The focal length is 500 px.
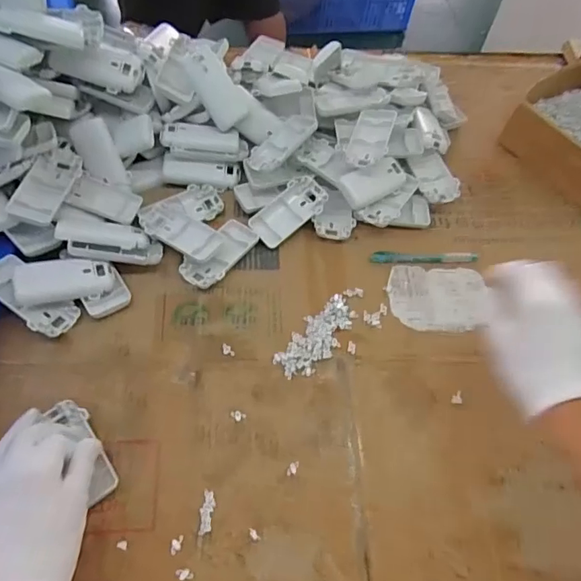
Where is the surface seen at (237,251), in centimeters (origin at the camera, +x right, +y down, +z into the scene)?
(-5.9, -4.4, 56.0)

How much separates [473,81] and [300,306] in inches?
19.14

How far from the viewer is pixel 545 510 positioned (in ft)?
1.503

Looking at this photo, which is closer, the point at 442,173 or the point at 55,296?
the point at 55,296

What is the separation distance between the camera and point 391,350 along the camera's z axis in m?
0.526

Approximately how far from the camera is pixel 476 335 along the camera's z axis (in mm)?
533

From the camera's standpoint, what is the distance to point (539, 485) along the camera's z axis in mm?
470

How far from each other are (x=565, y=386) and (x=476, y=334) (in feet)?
0.462

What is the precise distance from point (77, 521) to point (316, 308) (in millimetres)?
295

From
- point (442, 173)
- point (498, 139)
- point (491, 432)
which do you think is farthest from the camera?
point (498, 139)

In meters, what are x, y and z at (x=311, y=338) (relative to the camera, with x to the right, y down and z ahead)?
(0.021, 0.050, 0.523)

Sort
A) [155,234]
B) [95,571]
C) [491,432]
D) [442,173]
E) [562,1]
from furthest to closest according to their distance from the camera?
[562,1] > [442,173] > [155,234] > [491,432] > [95,571]

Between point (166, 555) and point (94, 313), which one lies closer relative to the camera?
point (166, 555)

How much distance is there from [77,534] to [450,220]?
51.7cm

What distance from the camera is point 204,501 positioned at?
0.440 m

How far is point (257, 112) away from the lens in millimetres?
609

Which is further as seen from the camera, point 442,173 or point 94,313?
point 442,173

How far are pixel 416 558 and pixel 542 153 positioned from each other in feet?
1.668

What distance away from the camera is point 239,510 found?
0.440m

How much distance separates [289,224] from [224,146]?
0.133 m

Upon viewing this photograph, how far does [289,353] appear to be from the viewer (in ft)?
1.684

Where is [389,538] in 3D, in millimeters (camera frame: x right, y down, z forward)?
(86, 218, 438)

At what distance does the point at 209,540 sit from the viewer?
0.428 metres
